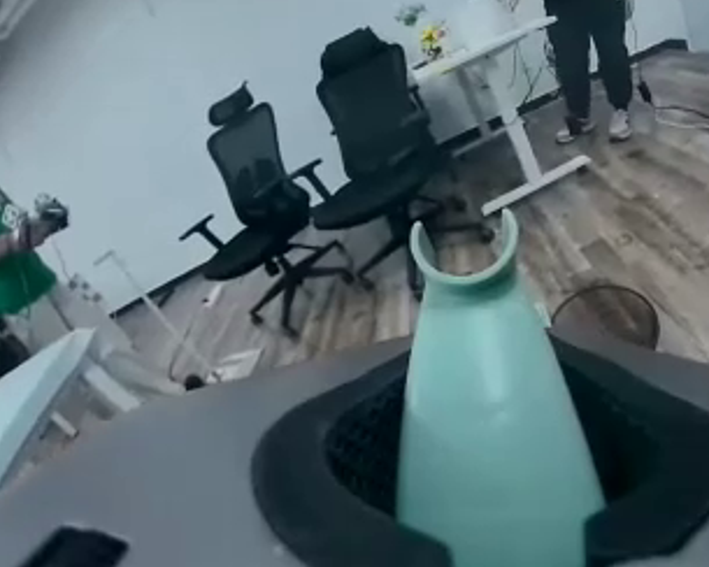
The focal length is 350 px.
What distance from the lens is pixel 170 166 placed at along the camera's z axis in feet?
10.060

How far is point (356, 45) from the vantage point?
154.2cm

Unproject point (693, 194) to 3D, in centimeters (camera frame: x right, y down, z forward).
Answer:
(122.2, -24.1, 86.8)

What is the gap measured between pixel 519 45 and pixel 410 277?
198.9 centimetres

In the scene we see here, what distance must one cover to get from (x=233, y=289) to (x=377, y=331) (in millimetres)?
1669

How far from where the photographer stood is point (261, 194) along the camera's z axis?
1.603 m

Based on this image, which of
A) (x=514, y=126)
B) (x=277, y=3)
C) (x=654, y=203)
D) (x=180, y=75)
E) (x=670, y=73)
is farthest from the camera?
(x=180, y=75)

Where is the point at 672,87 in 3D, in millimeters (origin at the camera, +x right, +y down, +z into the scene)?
(1946, -1126, 1329)

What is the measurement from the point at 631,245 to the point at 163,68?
133.89 inches

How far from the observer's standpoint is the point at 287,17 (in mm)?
2176

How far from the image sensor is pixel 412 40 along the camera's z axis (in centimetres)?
212.1

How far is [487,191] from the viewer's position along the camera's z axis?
179.2 cm

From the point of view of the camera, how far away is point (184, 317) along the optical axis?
3.016 metres

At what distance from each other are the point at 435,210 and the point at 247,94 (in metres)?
1.259

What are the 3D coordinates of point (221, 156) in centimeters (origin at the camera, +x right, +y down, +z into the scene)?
(-81.3, -69.1, 206.4)

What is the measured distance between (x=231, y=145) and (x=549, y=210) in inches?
69.98

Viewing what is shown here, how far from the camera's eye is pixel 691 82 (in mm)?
1233

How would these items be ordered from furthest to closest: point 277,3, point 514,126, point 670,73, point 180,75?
1. point 180,75
2. point 277,3
3. point 670,73
4. point 514,126

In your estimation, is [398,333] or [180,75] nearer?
[398,333]

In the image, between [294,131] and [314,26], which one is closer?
[314,26]

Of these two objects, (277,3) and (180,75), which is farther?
(180,75)

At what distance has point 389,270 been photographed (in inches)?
71.04

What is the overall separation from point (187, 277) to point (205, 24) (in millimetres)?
2387
